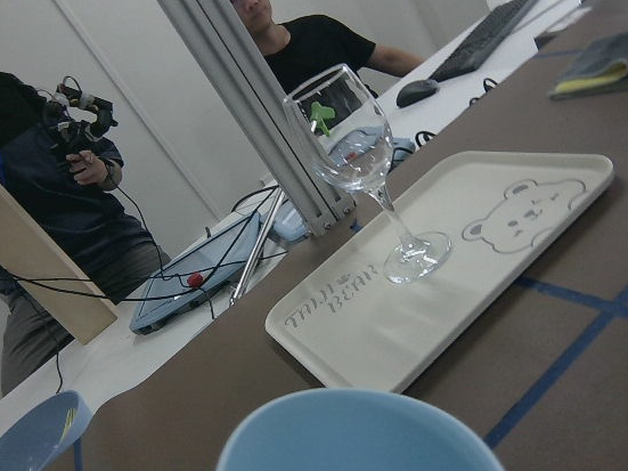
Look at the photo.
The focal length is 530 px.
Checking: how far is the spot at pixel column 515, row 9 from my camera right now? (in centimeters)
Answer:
136 centimeters
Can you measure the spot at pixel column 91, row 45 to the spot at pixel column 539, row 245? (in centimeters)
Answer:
233 centimeters
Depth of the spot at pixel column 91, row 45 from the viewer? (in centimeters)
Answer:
227 centimeters
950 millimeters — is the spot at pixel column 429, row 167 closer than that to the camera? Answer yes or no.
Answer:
yes
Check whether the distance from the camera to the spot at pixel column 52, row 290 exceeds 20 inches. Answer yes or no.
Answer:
yes
